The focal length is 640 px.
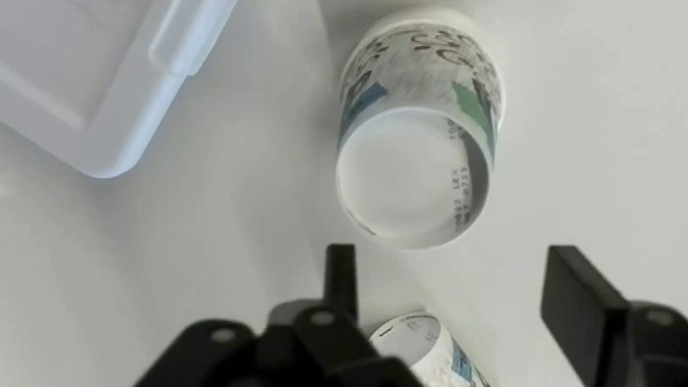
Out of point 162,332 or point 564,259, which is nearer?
point 564,259

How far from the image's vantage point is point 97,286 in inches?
19.02

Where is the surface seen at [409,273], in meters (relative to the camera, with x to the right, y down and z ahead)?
(0.046, 0.056, 0.442)

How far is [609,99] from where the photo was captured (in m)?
0.380

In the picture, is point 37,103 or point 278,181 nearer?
point 37,103

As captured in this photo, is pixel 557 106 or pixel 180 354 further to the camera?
pixel 557 106

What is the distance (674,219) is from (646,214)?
0.017 m

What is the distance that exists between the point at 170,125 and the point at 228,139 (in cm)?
4.0

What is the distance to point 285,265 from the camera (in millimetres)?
452

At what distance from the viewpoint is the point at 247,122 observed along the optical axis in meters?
0.414

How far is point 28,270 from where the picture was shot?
1.591 ft

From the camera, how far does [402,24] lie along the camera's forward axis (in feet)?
1.163

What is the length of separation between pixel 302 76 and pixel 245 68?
0.036 meters

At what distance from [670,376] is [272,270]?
1.220 feet

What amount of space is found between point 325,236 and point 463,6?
17.4 cm

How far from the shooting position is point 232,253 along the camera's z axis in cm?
45.4

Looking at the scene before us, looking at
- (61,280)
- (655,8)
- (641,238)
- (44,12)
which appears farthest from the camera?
(61,280)

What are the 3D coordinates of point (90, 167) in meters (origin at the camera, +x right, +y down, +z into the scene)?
(-0.117, -0.012, 0.293)

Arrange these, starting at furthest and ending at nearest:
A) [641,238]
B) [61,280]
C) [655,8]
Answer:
1. [61,280]
2. [641,238]
3. [655,8]

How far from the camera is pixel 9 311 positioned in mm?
504

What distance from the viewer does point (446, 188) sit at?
27.1cm

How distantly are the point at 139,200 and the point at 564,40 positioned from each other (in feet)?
0.973

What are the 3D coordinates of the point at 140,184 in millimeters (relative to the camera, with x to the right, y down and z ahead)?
(-142, -6, 442)
